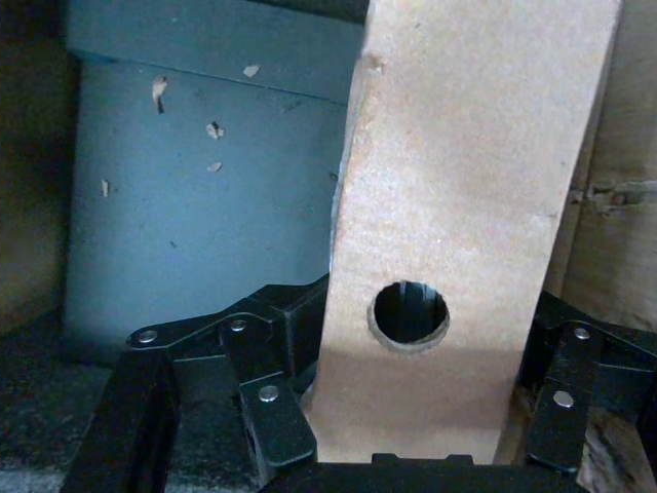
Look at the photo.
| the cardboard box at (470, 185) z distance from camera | 0.107 m |
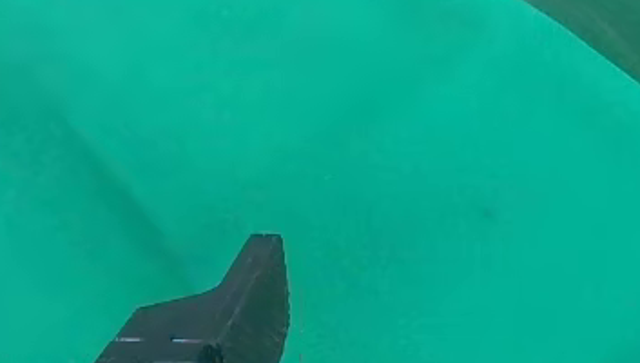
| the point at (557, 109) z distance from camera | 0.552 m |
